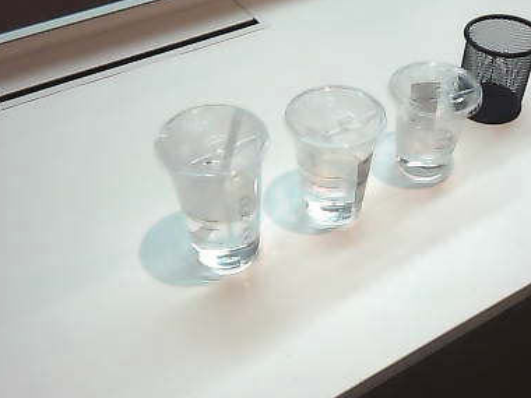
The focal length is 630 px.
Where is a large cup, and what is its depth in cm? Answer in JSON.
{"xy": [211, 144], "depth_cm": 54.0}
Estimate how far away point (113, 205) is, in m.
0.687
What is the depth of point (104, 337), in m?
0.575
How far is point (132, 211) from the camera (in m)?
0.682
